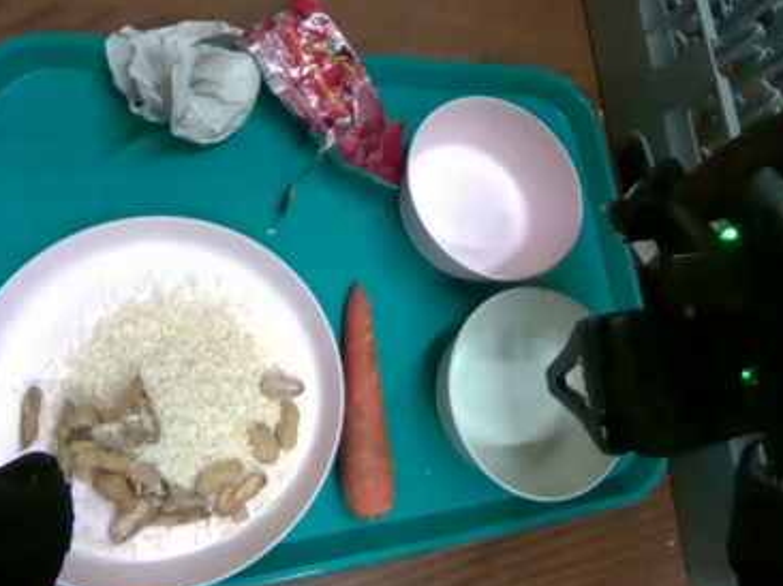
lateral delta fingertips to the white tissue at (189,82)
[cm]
left: 12.0cm
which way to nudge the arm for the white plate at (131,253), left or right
left
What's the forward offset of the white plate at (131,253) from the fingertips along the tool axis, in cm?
25.7cm
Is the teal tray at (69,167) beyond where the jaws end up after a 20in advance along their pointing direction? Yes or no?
no
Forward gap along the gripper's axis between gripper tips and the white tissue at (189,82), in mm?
320mm
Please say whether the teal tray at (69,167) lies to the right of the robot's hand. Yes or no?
no
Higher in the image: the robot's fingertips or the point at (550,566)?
the robot's fingertips
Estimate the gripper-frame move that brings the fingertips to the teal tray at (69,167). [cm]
left: 18.4cm, then down: 5.7cm, then forward: 29.1cm
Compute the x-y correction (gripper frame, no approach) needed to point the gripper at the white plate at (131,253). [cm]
left: 14.3cm, then down: 9.3cm
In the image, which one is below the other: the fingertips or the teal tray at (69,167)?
the fingertips
